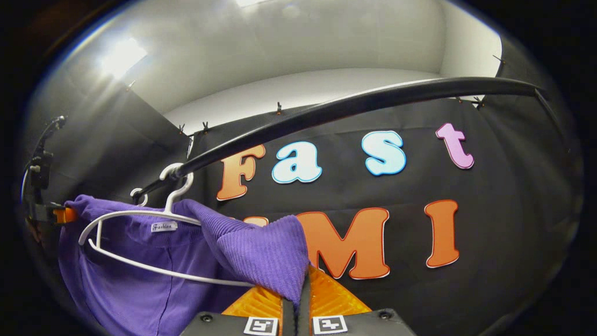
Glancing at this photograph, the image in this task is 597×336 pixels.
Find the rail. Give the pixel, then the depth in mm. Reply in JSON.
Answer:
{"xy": [361, 102], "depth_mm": 127}

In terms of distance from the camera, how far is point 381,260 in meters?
0.59

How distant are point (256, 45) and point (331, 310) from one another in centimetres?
245.3

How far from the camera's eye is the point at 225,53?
1765 millimetres

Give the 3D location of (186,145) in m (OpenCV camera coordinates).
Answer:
(-0.821, -0.212, 1.196)

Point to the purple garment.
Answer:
[153, 285]

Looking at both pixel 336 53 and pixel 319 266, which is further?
pixel 336 53

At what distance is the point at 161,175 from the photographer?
26.3cm

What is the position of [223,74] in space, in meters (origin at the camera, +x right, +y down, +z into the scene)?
(-0.984, -1.469, 2.090)

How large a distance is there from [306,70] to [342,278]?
2.51 m

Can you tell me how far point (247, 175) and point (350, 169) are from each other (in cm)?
51.0

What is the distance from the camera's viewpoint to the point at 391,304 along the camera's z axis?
1.563 feet

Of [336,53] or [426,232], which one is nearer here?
[426,232]

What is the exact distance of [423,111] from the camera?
2.842 feet

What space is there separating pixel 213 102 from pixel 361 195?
2.17 meters

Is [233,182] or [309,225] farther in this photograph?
[233,182]

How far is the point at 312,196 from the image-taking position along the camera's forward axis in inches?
31.35

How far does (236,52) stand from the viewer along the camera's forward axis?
1781mm

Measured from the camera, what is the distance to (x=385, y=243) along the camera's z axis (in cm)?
61.3

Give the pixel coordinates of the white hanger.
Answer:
(153, 245)
